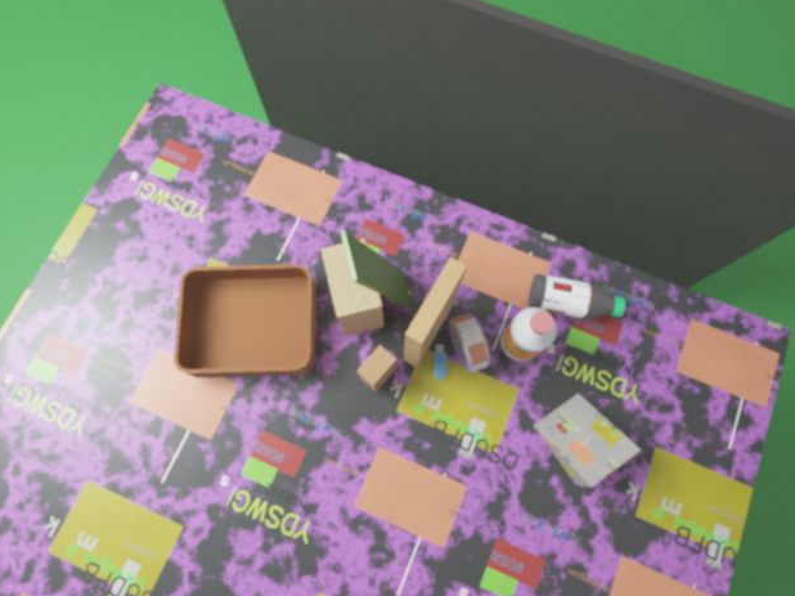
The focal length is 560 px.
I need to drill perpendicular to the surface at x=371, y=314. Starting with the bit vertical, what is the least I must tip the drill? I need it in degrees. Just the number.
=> 89
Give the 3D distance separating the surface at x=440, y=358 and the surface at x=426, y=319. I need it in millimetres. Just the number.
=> 189
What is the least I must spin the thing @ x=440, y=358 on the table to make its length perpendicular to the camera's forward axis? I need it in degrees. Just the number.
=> 90
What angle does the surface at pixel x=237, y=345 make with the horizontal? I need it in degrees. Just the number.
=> 0
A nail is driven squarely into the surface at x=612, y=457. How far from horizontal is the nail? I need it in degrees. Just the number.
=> 55
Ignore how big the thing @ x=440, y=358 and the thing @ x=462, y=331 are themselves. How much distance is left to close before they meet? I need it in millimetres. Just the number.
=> 15
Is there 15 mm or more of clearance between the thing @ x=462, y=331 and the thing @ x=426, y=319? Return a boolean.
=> false
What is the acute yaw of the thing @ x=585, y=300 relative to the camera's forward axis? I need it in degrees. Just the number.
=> 79
